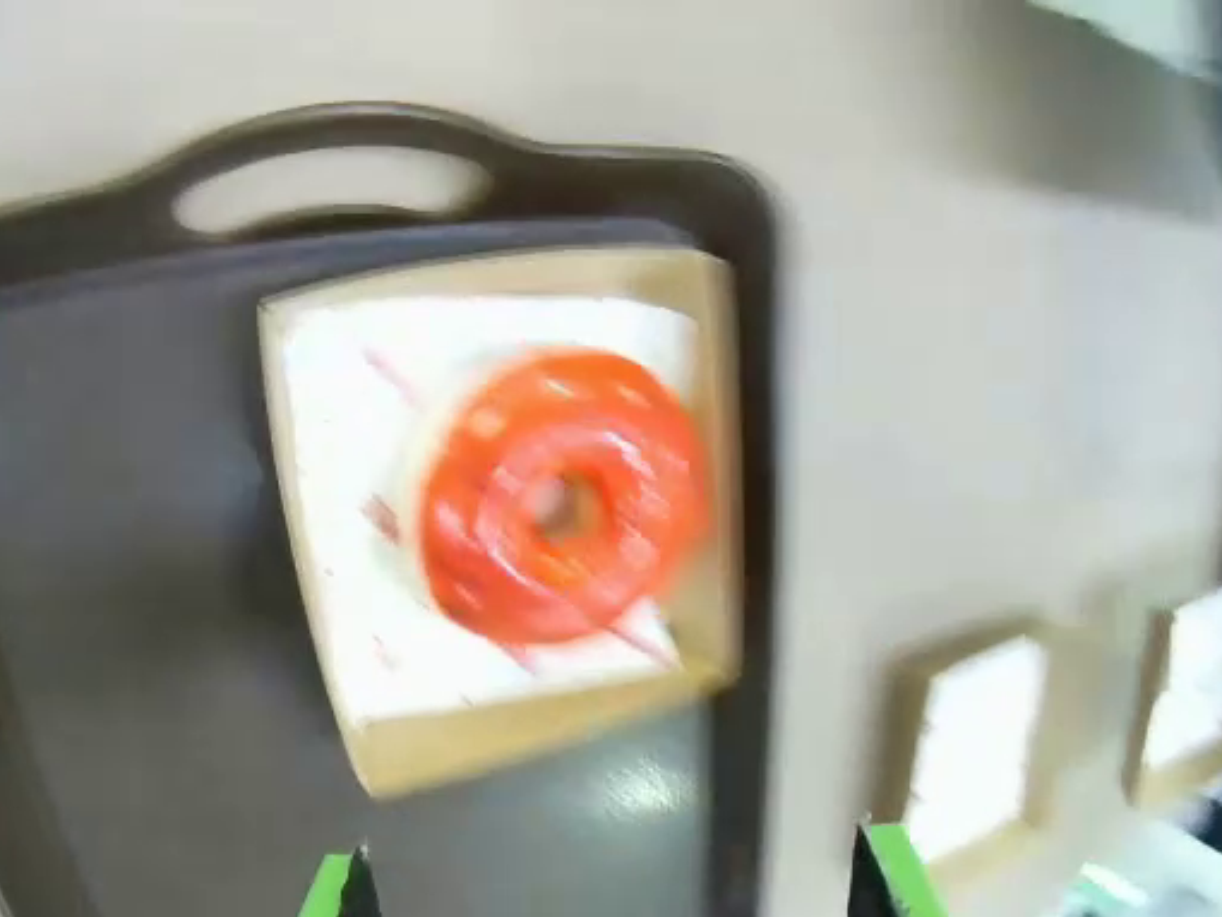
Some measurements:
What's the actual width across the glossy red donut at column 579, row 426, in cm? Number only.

9.1

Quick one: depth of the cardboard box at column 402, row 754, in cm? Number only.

25.9

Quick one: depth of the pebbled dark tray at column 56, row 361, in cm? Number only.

20.6

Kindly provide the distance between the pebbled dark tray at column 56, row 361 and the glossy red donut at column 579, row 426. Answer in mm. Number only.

153

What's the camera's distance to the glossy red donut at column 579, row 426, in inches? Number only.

9.4

